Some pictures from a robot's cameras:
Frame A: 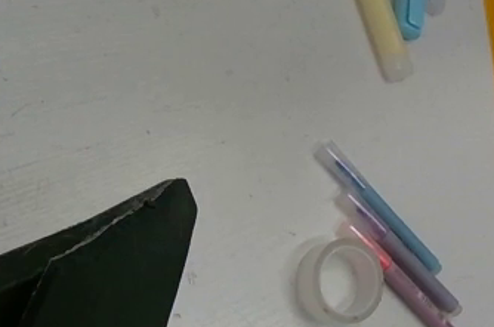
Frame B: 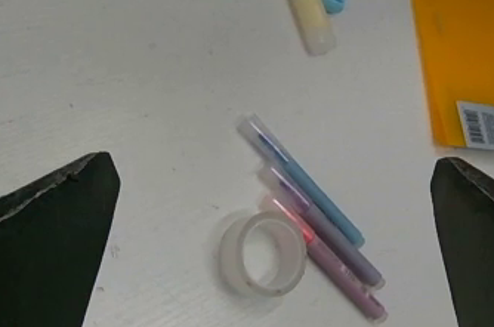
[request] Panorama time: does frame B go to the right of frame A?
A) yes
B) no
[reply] A
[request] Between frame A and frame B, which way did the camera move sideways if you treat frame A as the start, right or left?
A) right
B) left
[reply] A
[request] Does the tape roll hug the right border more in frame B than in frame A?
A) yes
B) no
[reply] B
